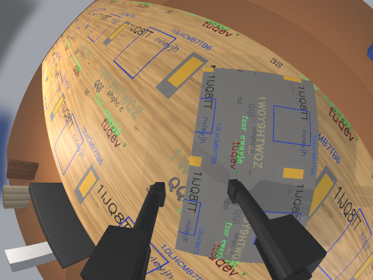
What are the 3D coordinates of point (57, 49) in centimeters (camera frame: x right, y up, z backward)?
(-69.0, 48.4, -49.8)

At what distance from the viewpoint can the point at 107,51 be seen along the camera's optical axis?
1.068 feet

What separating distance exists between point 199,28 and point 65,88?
1.408ft

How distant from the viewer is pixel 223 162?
157mm

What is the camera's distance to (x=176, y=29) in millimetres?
274

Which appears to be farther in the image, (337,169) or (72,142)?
(72,142)

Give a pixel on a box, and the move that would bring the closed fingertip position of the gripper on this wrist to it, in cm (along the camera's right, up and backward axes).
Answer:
(252, 150), offset (6.0, 3.6, -1.1)

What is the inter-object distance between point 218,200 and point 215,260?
0.121 meters

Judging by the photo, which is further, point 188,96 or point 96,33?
point 96,33

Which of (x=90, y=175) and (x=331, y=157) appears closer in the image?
(x=331, y=157)

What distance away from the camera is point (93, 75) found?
1.049 ft

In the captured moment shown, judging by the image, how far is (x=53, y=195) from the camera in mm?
906

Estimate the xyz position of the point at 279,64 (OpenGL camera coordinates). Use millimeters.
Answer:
(160, 128, -204)

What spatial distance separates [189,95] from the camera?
23.5cm

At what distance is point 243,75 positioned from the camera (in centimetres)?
16.7

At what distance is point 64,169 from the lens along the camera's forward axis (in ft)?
0.964

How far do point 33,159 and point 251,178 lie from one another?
269.5cm

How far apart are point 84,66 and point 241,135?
1.520 feet
